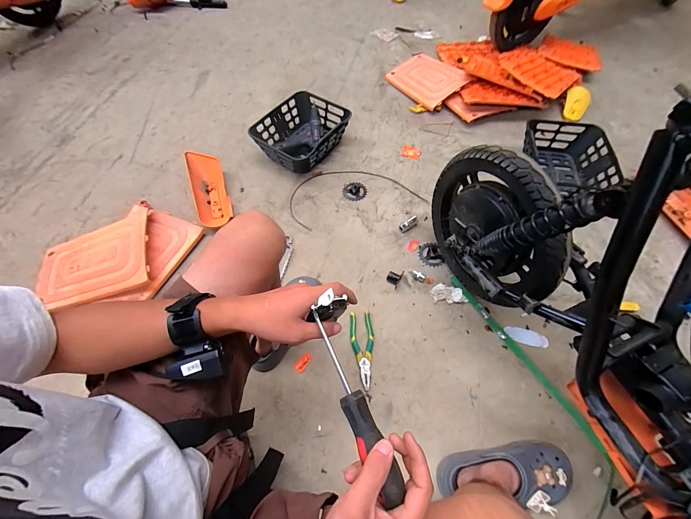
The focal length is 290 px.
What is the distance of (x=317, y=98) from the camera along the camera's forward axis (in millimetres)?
1172

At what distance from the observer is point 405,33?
1.589 m

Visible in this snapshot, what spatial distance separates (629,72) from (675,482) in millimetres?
1777

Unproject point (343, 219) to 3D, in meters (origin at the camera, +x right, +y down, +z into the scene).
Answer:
(-0.008, -0.135, 0.990)

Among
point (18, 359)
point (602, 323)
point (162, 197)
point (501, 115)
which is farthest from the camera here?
point (501, 115)

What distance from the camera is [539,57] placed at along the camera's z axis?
1.336 meters

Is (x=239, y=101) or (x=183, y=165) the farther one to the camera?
(x=239, y=101)

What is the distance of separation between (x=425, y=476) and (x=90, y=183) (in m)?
1.422

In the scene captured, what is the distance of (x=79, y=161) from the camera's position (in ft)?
3.784

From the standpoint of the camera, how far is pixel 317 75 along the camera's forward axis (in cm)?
142.2

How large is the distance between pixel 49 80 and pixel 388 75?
5.466ft

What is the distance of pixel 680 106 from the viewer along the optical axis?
0.940 ft

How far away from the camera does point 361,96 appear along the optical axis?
1.344 metres

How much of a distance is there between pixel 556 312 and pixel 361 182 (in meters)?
0.728

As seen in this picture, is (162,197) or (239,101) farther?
(239,101)

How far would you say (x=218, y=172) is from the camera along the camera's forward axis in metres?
1.073

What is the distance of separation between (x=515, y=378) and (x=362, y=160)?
2.838 ft

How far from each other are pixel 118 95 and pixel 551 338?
1.973 metres

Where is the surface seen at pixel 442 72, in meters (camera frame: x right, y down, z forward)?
(0.439, -0.849, 1.333)

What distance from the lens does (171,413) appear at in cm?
36.9

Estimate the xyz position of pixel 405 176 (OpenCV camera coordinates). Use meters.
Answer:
(0.224, -0.311, 1.095)

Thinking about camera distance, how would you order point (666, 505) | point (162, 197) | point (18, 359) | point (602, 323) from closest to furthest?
point (18, 359)
point (602, 323)
point (666, 505)
point (162, 197)

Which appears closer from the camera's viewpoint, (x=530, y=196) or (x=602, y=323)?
(x=602, y=323)
